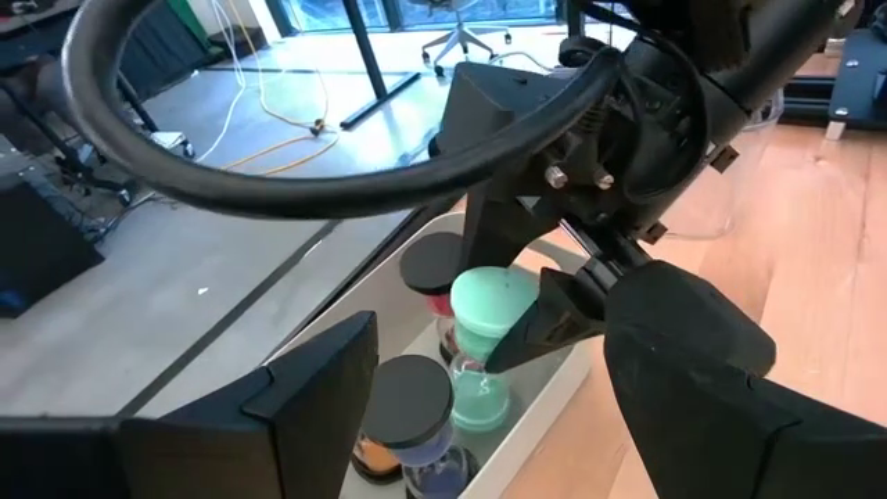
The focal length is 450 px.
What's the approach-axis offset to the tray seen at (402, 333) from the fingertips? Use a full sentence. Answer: The gripper's remaining advance to be level with the tray seen at (402, 333) is 20.9 cm.
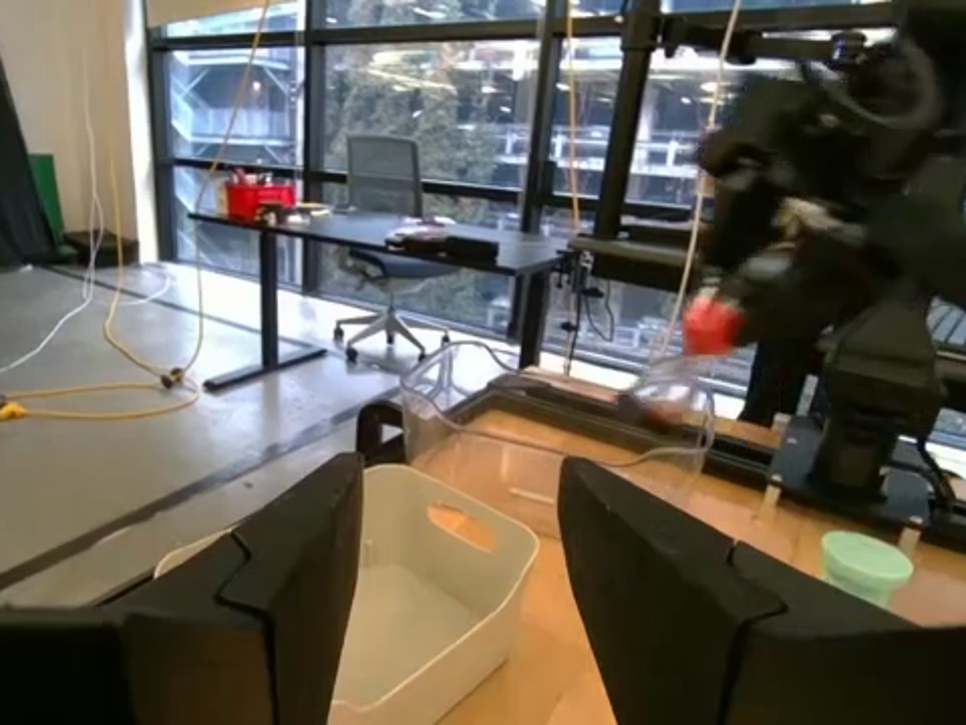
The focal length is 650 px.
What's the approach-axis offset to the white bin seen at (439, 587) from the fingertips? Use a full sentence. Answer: The gripper's remaining advance to be level with the white bin seen at (439, 587) is 29.0 cm.
